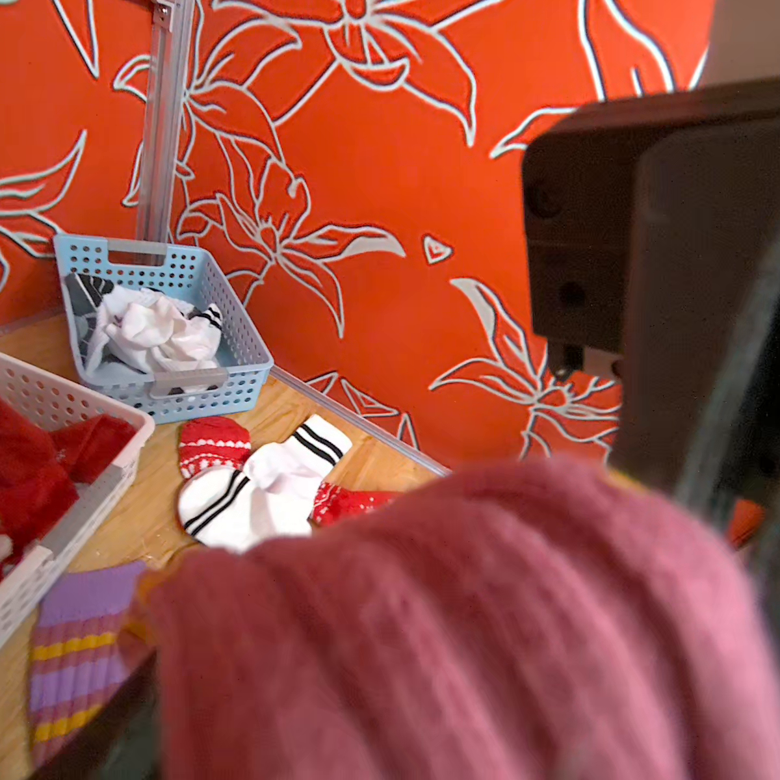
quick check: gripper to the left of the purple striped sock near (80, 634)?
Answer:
no
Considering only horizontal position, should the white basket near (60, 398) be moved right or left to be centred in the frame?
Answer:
right
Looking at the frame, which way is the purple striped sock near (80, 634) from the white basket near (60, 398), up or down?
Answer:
down
